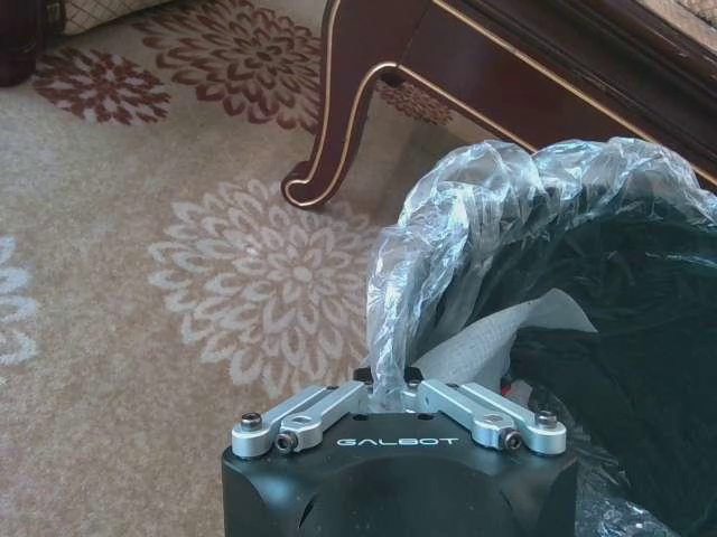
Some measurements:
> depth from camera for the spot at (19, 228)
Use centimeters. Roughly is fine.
Roughly 57 centimeters.
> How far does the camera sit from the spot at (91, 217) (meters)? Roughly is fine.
I'd say 0.62 meters.
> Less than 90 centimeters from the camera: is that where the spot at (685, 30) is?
yes
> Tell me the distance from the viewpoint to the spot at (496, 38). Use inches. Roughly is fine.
21 inches or so.
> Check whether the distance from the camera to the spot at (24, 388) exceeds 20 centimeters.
yes
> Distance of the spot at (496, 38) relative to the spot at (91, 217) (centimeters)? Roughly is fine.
Estimated: 59 centimeters.
